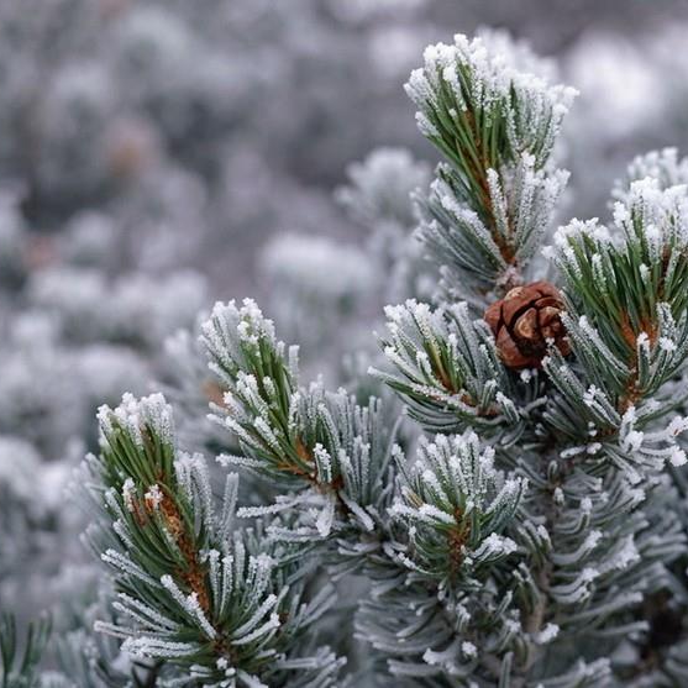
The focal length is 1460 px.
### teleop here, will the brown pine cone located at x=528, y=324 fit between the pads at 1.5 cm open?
no

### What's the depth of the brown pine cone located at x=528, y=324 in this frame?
~50.2 cm

